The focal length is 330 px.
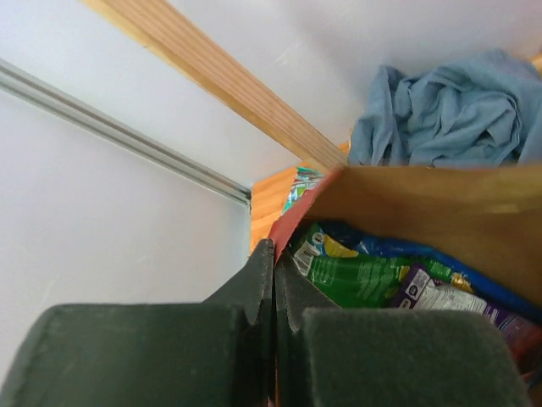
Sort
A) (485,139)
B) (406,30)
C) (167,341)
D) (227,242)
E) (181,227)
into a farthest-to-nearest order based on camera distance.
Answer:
(227,242), (181,227), (406,30), (485,139), (167,341)

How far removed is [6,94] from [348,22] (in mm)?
525

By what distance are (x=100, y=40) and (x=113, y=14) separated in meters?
0.264

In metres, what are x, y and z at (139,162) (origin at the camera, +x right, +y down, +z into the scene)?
(-0.271, -0.087, 0.653)

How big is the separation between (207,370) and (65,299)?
0.571 metres

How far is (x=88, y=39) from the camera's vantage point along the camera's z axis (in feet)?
1.514

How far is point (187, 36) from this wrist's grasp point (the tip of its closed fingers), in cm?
23.5

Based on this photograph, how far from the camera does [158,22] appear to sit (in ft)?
0.883

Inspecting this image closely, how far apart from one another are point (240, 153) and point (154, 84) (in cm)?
22.6

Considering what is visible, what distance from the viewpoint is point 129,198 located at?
616mm

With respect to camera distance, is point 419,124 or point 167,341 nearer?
point 167,341

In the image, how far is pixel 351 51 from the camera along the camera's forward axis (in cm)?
47.5

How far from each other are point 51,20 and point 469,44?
575mm

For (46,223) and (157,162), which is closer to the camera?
(46,223)

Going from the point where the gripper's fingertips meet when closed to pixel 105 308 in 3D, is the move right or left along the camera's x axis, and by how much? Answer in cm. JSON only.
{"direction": "left", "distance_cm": 1.7}

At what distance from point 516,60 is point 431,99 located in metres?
0.102

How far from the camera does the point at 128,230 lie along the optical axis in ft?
1.962

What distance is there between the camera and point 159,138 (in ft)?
2.157

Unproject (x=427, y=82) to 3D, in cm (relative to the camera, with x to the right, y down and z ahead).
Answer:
(19.6, -16.0, 42.5)

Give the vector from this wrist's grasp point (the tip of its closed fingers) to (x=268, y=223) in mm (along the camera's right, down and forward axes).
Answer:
(-17, 18, 579)

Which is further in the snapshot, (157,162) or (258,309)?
(157,162)

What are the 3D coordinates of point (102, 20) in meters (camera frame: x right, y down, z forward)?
(-0.233, -0.249, 0.437)

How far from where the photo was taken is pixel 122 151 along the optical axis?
63.0 cm

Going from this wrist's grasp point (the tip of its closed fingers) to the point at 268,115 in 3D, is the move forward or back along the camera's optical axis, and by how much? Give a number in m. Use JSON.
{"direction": "forward", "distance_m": 0.214}

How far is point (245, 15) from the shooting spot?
429 millimetres

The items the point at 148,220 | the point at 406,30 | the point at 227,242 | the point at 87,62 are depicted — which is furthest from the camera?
the point at 227,242

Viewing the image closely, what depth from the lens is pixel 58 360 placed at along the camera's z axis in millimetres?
31
